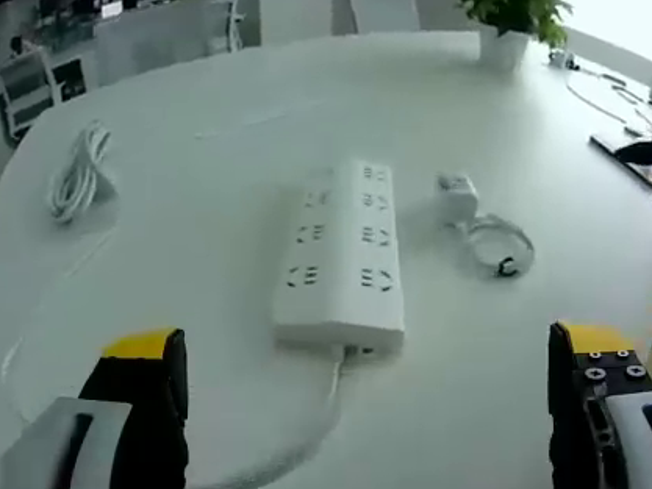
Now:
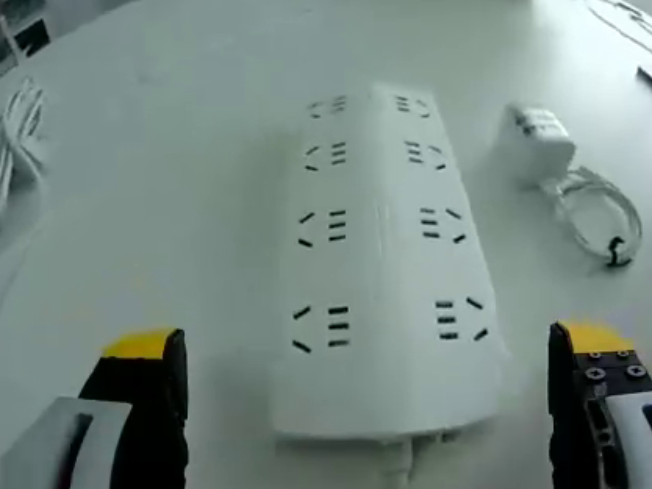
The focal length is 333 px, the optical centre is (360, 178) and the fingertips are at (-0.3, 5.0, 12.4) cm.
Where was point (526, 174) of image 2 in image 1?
[445, 217]
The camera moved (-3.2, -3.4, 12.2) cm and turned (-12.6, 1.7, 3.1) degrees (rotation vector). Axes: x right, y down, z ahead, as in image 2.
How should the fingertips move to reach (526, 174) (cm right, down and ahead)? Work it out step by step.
In image 1: (445, 217)
Lens distortion: too large to triangulate
Depth ≈ 18.9 cm
Right of the camera ≈ 10.3 cm
Down from the camera ≈ -0.3 cm
Offset = (right, down, depth) − fingertips = (10.3, -0.3, 18.9) − (-0.3, 5.0, 12.4) = (10.6, -5.3, 6.5) cm
Is that point where the fingertips would close? no
